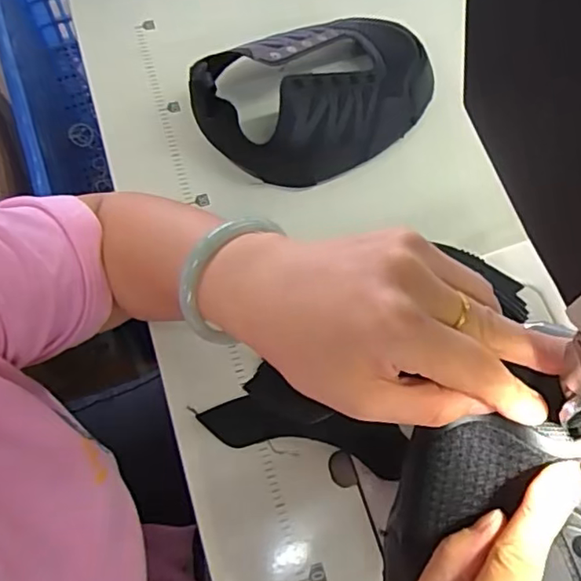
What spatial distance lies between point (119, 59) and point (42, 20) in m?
0.629

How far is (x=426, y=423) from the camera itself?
9.51 inches

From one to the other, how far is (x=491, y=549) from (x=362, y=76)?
1.242 ft

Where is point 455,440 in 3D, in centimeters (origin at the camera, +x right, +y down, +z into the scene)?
(7.1, 6.5, 25.4)

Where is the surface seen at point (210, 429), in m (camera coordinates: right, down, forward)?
(-0.058, 0.100, 0.423)

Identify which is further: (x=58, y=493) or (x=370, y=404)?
(x=58, y=493)

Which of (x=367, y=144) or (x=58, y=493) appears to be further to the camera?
(x=367, y=144)

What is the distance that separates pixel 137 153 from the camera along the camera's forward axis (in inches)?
20.19

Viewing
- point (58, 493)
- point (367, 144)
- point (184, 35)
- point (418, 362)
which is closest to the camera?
point (418, 362)

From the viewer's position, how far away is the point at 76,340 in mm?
378

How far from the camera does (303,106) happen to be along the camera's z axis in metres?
0.452

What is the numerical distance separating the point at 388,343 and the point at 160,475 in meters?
0.411

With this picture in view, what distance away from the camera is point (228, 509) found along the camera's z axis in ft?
1.328

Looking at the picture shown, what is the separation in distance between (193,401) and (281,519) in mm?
103

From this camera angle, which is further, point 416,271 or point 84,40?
point 84,40

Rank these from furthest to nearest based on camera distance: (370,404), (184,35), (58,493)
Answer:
(184,35), (58,493), (370,404)

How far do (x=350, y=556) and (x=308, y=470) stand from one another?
0.202 ft

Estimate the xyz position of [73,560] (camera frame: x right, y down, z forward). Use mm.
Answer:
(-115, 143, 312)

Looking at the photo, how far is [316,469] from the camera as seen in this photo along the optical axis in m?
0.415

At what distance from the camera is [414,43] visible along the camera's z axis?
525 mm

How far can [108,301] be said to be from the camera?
36.8cm

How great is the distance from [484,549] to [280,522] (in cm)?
19.7

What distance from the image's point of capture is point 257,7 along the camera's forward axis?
0.563 meters
